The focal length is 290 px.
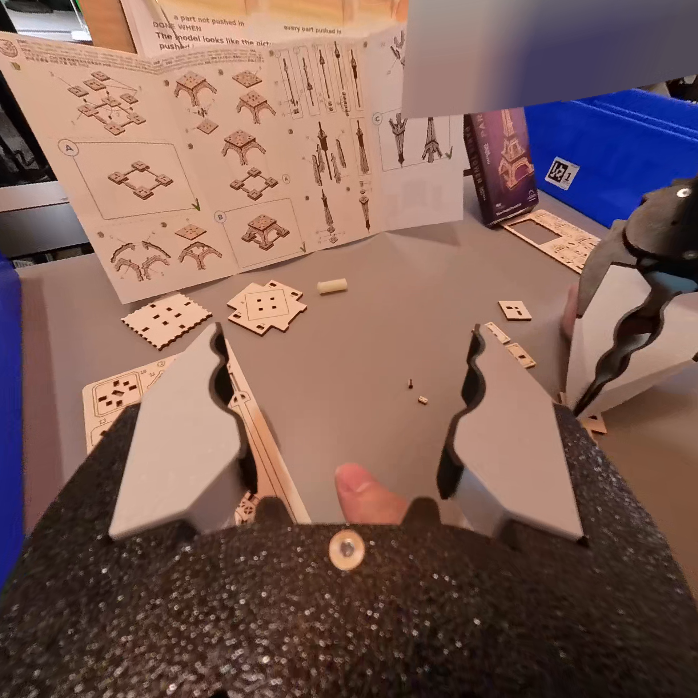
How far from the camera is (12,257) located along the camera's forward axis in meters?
0.263

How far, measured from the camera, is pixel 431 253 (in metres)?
0.317

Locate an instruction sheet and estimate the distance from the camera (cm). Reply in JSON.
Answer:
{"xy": [226, 151], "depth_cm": 24.5}

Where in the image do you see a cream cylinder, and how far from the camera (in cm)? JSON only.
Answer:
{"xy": [332, 286], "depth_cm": 26.0}

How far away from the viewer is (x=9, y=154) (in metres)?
1.543

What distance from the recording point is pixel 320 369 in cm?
21.2

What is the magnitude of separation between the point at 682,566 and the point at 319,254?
327 mm

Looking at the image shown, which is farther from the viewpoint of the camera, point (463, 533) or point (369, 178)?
point (369, 178)

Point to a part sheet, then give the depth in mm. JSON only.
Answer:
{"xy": [113, 396], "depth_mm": 184}

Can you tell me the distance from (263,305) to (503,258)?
0.260 m

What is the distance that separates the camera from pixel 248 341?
22.3 centimetres

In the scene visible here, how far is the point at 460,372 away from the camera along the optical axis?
21.9 centimetres

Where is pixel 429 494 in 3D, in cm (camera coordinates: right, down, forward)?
(4.5, 8.2, 16.4)

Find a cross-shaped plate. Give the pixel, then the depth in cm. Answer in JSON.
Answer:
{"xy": [266, 306], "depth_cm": 24.4}

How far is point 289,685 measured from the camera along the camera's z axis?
37mm

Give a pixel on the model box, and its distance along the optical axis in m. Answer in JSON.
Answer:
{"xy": [498, 166], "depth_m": 0.343}

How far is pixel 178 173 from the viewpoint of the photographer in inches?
9.25

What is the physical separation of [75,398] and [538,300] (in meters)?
0.374

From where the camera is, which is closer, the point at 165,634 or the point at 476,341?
the point at 165,634

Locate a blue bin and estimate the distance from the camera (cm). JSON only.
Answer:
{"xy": [612, 139], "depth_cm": 34.5}

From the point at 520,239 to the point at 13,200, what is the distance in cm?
57.3

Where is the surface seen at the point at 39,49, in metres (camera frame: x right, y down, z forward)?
(-0.193, -0.187, 0.183)

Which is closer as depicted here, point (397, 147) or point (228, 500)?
point (228, 500)
